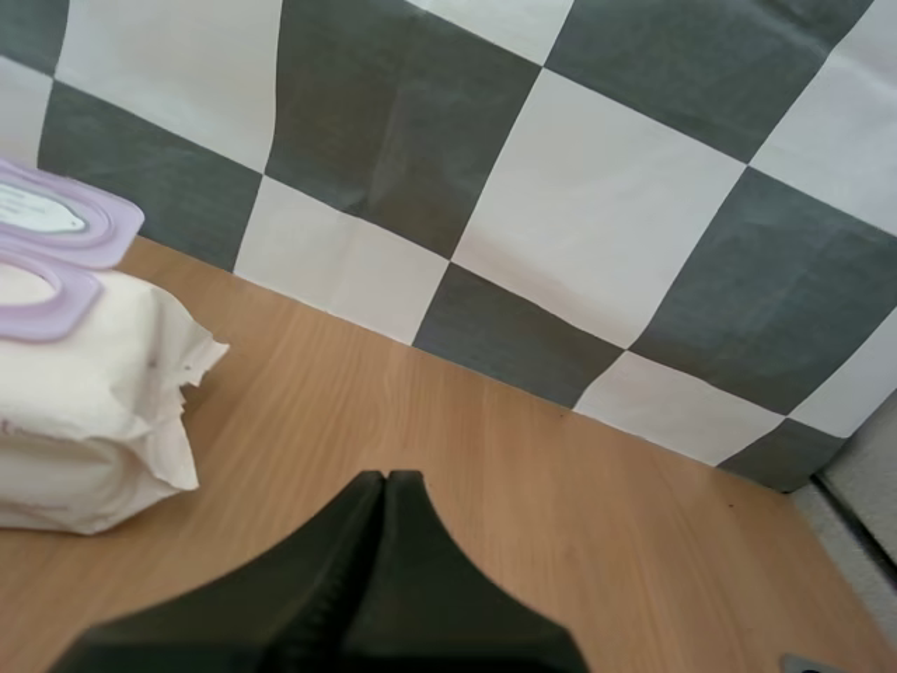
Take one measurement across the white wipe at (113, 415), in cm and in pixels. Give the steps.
True size ≈ 11.6 cm
Opposite edges: (113, 272), (113, 525)
Size in the image = 525 − 272 = 253 px
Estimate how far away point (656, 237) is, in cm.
38.9
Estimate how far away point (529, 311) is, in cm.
43.6
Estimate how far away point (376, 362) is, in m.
0.42
